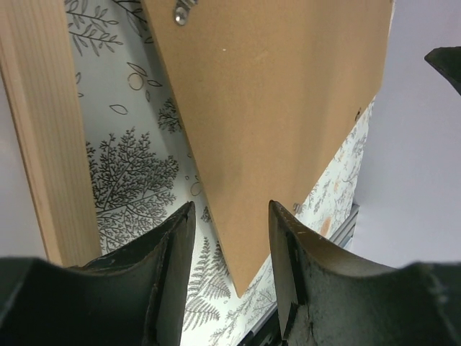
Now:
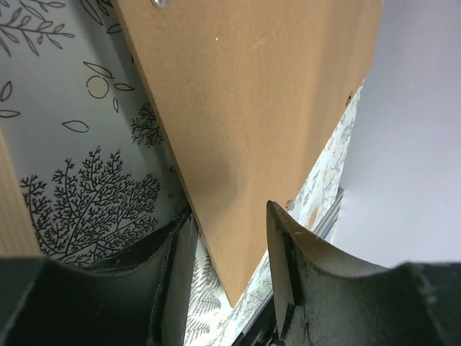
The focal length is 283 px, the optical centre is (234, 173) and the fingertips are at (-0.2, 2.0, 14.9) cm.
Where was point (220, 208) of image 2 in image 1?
[227, 194]
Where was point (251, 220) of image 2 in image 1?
[258, 213]
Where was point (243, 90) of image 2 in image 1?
[247, 93]
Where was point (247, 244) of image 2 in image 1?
[252, 235]
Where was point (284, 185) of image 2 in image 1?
[290, 186]
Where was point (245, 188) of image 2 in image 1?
[251, 181]
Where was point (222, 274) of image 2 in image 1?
[229, 259]
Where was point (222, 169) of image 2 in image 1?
[229, 159]
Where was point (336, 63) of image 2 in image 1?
[342, 79]
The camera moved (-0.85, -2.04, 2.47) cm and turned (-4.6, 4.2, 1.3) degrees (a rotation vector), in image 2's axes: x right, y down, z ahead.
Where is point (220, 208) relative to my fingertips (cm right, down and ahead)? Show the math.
In image 1: (227, 194)
Lens distortion: small
Corrected for the turn = (227, 194) rotated by (4.6, -4.2, -1.3) degrees = (206, 172)
Parallax in y = 172 - 208 = -36 px
Pixels from centre = 172 - 173 = -1 px
Depth = (focal length * move down - pixels from centre * move ahead) / parallax = (283 * (-2.04) - (-1) * 2.47) / (-36) = (-577.32 - (-2.47)) / (-36) = -574.85 / (-36) = 16.0 cm
Right of the camera = (x - centre x) * depth / focal length = (220 - 234) * 16.0 / 283 = -0.8 cm
Down from the camera = (y - centre y) * depth / focal length = (208 - 173) * 16.0 / 283 = 2.0 cm
Offset = (right, down, depth) - fingertips = (-0.8, 2.0, 16.0) - (-0.2, 2.0, 14.9) = (-0.6, 0.0, 1.1) cm
Between the fingers? maybe
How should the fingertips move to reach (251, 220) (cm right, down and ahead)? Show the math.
In image 1: (258, 213)
Lens distortion: small
Corrected for the turn = (258, 213) rotated by (4.6, -4.2, -1.3) degrees = (238, 190)
Parallax in y = 190 - 220 = -30 px
Pixels from centre = 190 - 173 = 17 px
Depth = (focal length * move down - pixels from centre * move ahead) / parallax = (283 * (-2.04) - 17 * 2.47) / (-30) = (-577.32 - 41.99) / (-30) = -619.31 / (-30) = 20.6 cm
Right of the camera = (x - centre x) * depth / focal length = (251 - 234) * 20.6 / 283 = 1.2 cm
Down from the camera = (y - centre y) * depth / focal length = (220 - 173) * 20.6 / 283 = 3.4 cm
Offset = (right, down, depth) - fingertips = (1.2, 3.4, 20.6) - (-0.2, 2.0, 14.9) = (1.4, 1.4, 5.7) cm
Between the fingers? no
